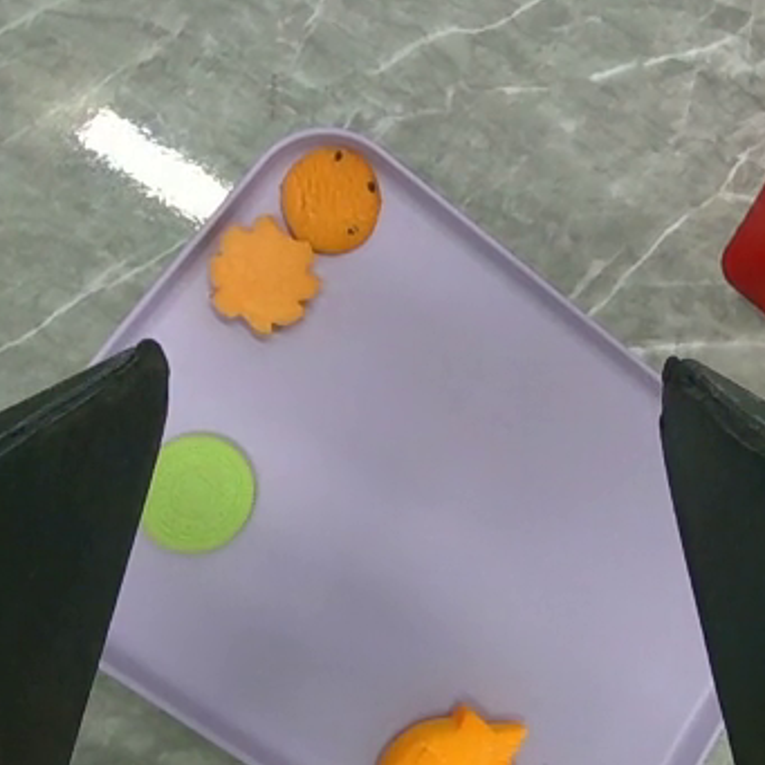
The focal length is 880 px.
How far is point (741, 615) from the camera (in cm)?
10.9
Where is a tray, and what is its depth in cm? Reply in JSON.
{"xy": [461, 537], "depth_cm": 36.7}
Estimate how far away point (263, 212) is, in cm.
35.6
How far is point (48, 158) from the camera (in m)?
0.339
